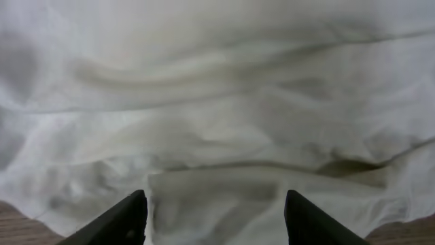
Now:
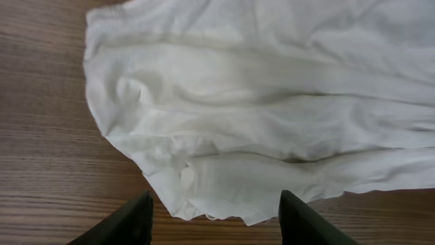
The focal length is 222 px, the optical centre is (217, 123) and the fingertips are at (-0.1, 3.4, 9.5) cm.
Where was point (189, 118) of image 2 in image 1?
[129, 122]
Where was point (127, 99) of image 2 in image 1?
out of view
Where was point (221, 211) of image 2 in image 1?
out of view
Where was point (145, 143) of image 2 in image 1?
[47, 181]
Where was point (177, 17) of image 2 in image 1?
out of view
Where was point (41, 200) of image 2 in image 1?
out of view
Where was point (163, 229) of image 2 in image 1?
out of view
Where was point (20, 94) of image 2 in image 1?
out of view
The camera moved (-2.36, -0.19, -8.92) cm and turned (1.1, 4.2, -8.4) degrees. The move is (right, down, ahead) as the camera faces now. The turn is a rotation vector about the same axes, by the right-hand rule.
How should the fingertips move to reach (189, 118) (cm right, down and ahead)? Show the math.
In image 1: (129, 122)
Lens distortion: small
Corrected for the turn = (129, 122) rotated by (-1.1, -4.2, 8.4) degrees = (110, 112)
Shift in x = 110 - 189 = -79 px
Pixels from centre = 110 - 217 = -107 px
Depth = (focal length * move right - pixels from centre * move ahead) / shift = (222 * (-2.36) - (-107) * (-8.92)) / (-79) = (-523.92 - 954.44) / (-79) = -1478.36 / (-79) = 18.7 cm
Right of the camera = (x - centre x) * depth / focal length = (189 - 217) * 18.7 / 222 = -2.4 cm
Down from the camera = (y - centre y) * depth / focal length = (118 - 123) * 18.7 / 222 = -0.4 cm
Offset = (right, down, depth) - fingertips = (-2.4, -0.4, 18.7) - (-0.1, 3.4, 9.5) = (-2.3, -3.8, 9.2) cm
Between the fingers? no
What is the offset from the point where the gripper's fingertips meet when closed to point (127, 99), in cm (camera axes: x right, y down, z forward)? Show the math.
In image 1: out of view, so can't triangulate
Depth ~ 17.7 cm
Right of the camera = (x - centre x) * depth / focal length = (127 - 217) * 17.7 / 222 = -7.2 cm
Down from the camera = (y - centre y) * depth / focal length = (99 - 123) * 17.7 / 222 = -1.9 cm
Offset = (right, down, depth) - fingertips = (-7.2, -1.9, 17.7) - (-0.1, 3.4, 9.5) = (-7.1, -5.3, 8.2) cm
Between the fingers? no
